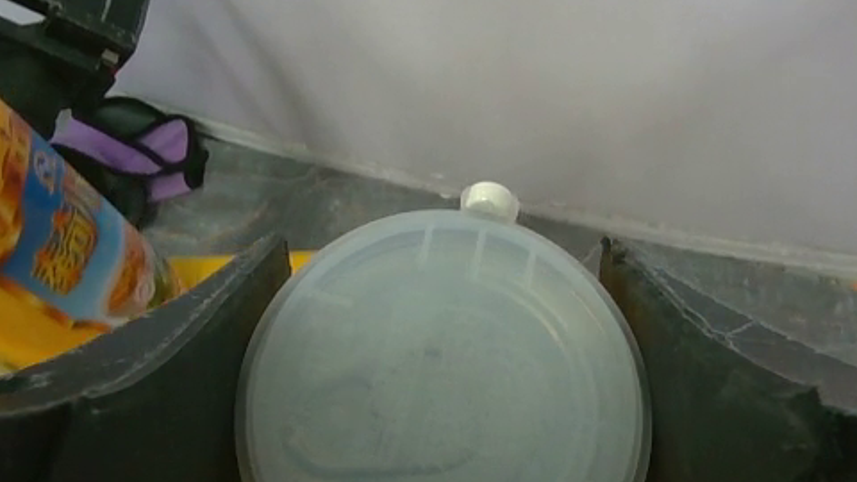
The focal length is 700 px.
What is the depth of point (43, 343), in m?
0.204
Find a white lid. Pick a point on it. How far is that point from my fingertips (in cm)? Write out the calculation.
Where the fingertips would meet: pixel (444, 257), depth ≈ 14.9 cm
White lid: pixel (443, 418), depth ≈ 10.5 cm
Ahead = object depth - fingertip depth = 10.5 - 14.9 = -4.4 cm
Right of the fingertips ≈ 0.0 cm
Down from the fingertips ≈ 1.9 cm
Distance = √(ahead² + right² + down²) = √((-4.4)² + 0.0² + 1.9²) = 4.8 cm
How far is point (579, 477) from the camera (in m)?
0.103
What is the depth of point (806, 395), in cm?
6.8
